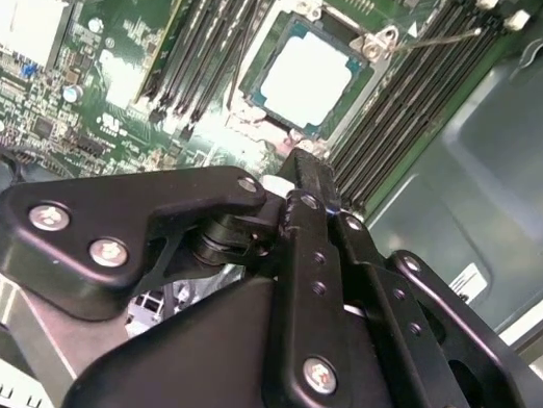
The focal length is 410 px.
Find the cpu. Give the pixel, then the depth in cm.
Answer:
[305,79], 24.0 cm

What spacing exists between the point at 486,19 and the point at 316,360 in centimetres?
23.0

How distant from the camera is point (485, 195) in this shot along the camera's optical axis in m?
0.200

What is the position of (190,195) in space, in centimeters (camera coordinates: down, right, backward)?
(-0.2, -1.9, -9.7)

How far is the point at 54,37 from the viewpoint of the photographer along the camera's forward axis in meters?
0.232

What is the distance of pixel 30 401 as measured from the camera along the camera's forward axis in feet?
0.907

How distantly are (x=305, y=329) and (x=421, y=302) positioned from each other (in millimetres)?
53

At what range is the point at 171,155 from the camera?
27.5 centimetres

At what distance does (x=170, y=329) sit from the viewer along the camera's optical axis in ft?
0.218

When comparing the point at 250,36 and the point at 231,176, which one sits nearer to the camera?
the point at 231,176

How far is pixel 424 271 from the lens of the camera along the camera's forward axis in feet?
0.391

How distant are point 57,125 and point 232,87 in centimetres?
12.1

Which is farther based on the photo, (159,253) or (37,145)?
(37,145)

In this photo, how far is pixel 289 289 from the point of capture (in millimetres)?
79

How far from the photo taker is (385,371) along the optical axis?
0.079 metres

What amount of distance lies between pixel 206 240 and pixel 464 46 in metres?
0.206

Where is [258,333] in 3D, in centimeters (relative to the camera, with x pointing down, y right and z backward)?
(2.3, -0.2, -7.4)

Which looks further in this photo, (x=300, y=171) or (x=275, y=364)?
(x=300, y=171)
